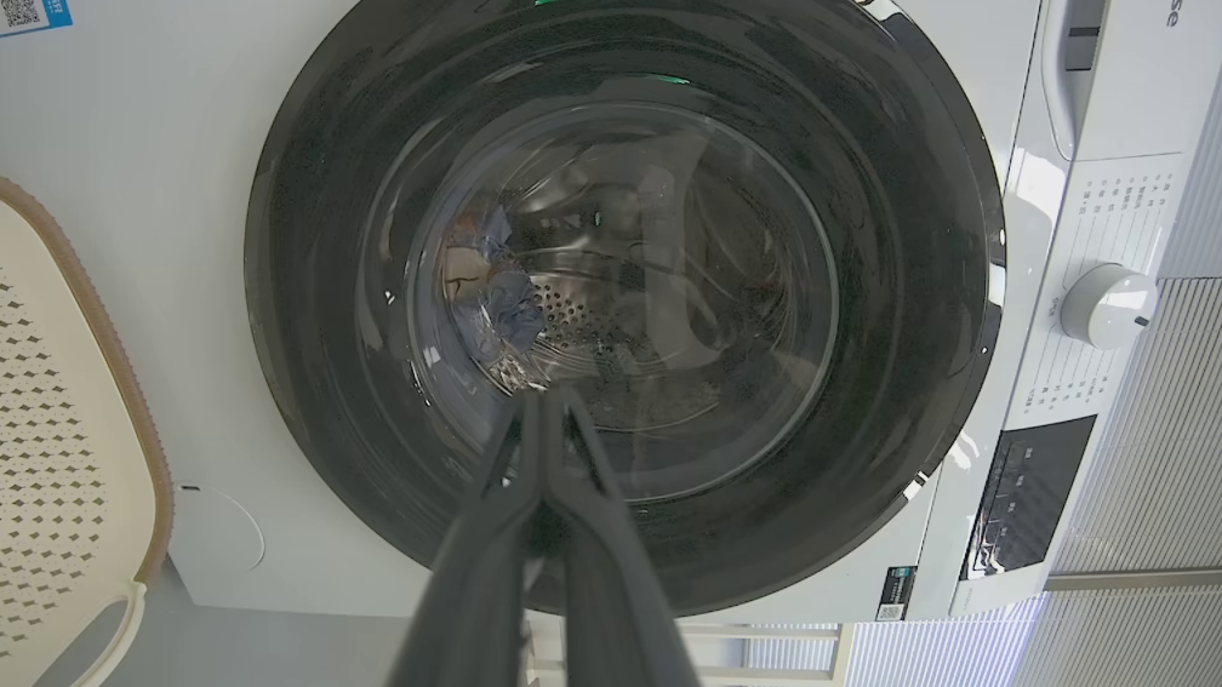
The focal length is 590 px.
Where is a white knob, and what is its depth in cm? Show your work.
Position in the image: (1112, 297)
Endpoints: (1092, 344), (1126, 268)
Span in the image = √((1126 − 1092)² + (344 − 268)²) = 83 px
Physical span ≈ 4.9 cm
Distance from the camera = focal length × physical span / span in the image = 590 × 4.9 / 83 = 34.8 cm
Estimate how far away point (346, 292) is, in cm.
36.9
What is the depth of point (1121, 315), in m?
0.340
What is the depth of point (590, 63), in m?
0.319
